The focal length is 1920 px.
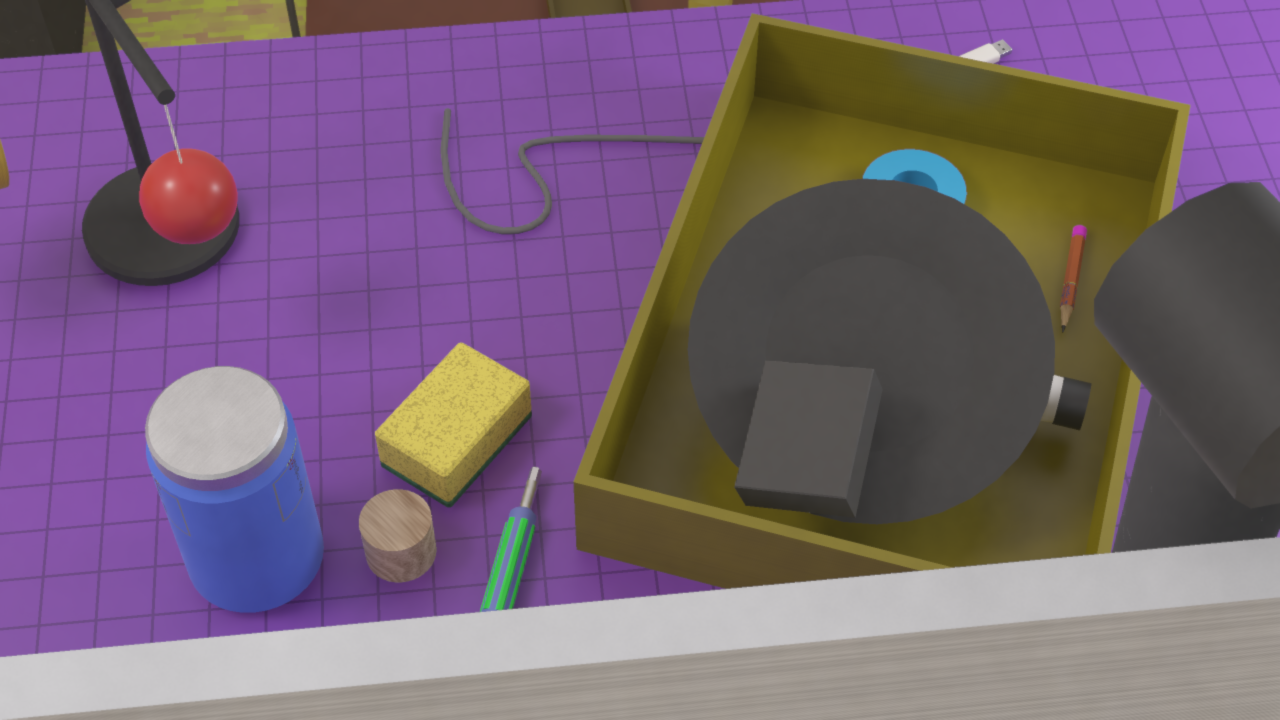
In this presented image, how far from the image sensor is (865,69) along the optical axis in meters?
1.324

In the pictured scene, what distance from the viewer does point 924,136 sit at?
1353 mm

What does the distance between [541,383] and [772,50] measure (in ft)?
0.974

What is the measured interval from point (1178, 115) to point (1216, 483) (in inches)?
28.21

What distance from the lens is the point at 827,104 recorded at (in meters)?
1.361

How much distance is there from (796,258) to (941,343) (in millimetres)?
102

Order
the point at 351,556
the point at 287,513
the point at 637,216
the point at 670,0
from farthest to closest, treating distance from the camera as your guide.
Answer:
the point at 670,0 → the point at 637,216 → the point at 351,556 → the point at 287,513

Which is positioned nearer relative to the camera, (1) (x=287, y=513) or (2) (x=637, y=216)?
(1) (x=287, y=513)

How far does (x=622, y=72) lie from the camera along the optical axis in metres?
1.394

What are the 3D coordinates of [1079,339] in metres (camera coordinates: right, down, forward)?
(0.285, -0.013, 1.247)

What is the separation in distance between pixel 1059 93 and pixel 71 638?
28.36 inches

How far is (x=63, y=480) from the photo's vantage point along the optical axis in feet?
3.884

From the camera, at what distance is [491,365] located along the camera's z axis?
1.190 metres

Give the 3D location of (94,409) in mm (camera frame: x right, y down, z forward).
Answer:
(-345, 31, 1216)

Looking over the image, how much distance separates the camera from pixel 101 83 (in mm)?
1386

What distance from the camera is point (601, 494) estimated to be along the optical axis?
1.097 metres

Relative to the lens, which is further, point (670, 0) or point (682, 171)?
point (670, 0)
